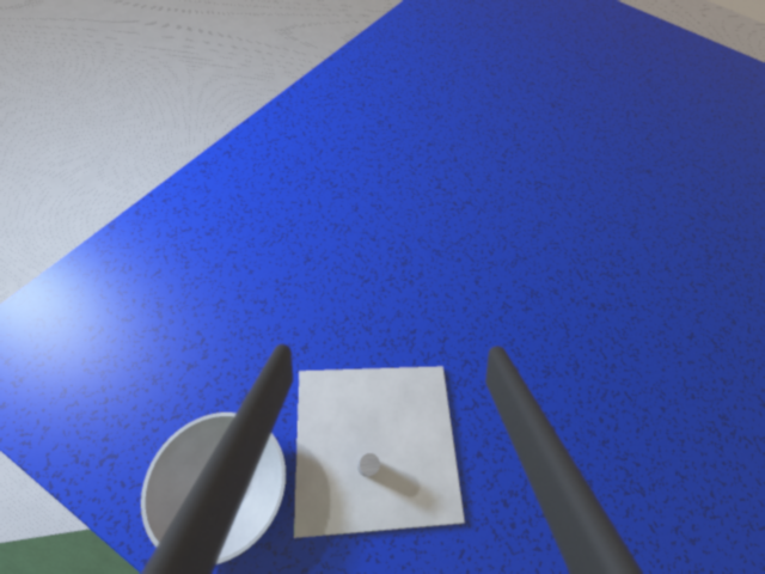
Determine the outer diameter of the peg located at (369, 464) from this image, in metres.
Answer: Approx. 0.023 meters
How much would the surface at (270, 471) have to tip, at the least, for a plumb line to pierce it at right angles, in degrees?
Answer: Approx. 51°
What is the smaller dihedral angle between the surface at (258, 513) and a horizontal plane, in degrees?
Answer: Approx. 51°
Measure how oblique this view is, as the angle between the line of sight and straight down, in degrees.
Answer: Approx. 29°
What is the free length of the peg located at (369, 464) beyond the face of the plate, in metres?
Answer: Approx. 0.046 meters
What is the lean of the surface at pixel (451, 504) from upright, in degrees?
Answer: Approx. 90°
